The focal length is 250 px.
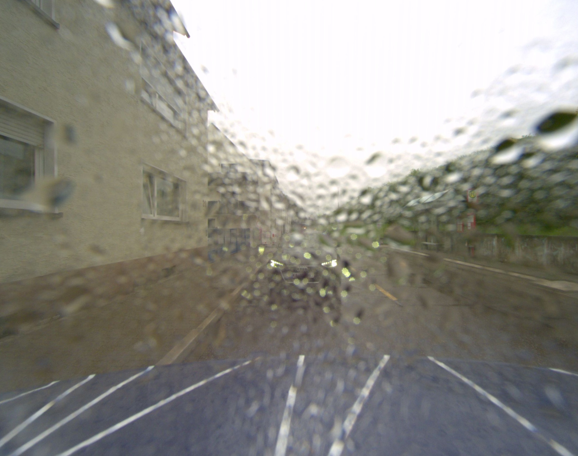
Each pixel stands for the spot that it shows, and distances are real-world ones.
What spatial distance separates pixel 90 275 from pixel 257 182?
21.5 metres

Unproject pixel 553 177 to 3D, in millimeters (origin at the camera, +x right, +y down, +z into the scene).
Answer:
(9911, -1884, 8860)

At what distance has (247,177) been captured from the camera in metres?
25.3

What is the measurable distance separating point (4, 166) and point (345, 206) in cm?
4776

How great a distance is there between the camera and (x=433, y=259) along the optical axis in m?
11.3

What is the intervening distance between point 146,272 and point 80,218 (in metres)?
2.21

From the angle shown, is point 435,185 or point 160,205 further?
point 435,185

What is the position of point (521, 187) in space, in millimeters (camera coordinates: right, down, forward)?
(9926, -1735, 10171)

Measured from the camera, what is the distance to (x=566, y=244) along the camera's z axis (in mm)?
6703

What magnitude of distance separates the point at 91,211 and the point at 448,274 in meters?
10.5

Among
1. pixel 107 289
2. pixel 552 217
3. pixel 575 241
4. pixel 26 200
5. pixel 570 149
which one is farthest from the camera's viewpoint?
pixel 552 217

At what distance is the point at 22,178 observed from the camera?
424 centimetres

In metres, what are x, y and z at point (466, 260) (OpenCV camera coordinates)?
(7.75, 1.43, 10.52)

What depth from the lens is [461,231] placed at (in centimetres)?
1179

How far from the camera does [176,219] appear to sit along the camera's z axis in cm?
845

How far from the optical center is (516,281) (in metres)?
6.63

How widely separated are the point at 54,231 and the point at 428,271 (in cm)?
1031

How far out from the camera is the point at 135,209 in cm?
596

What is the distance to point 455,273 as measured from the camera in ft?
27.8

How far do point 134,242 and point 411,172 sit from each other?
2018cm

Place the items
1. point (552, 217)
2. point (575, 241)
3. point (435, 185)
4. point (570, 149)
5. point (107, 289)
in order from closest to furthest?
point (107, 289) → point (575, 241) → point (570, 149) → point (552, 217) → point (435, 185)

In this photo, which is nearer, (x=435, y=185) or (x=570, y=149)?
(x=570, y=149)

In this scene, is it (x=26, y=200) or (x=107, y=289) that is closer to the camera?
(x=26, y=200)
